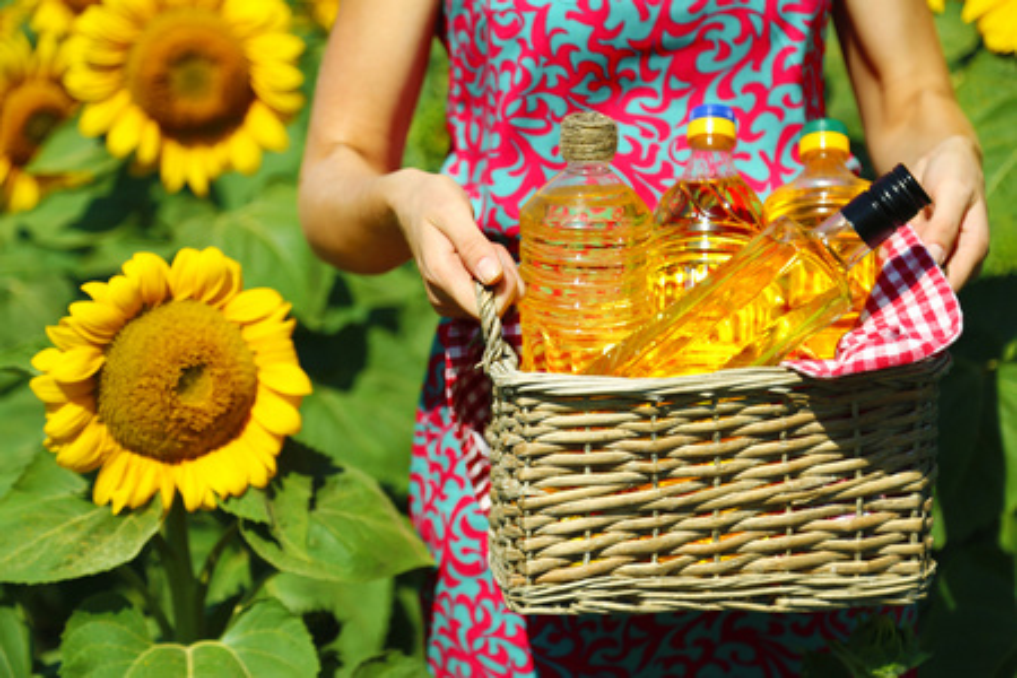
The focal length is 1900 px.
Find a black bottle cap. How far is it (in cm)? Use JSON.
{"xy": [887, 206], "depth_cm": 129.7}
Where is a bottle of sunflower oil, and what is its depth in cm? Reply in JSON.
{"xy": [765, 279], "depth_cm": 135.0}
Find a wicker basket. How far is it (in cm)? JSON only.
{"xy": [710, 489], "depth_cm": 131.5}
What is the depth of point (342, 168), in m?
1.663
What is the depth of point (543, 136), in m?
1.587
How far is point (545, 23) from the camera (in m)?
1.561
